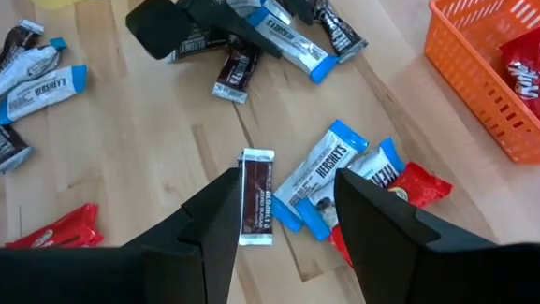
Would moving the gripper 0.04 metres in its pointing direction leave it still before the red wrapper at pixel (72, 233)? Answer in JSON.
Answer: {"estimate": true}
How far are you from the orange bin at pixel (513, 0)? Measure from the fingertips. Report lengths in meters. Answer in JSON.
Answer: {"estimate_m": 0.300}
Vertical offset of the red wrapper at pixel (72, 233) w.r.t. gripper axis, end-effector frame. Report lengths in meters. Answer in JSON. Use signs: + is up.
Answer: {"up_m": -0.099}
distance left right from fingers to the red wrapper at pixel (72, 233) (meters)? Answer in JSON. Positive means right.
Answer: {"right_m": -0.163}
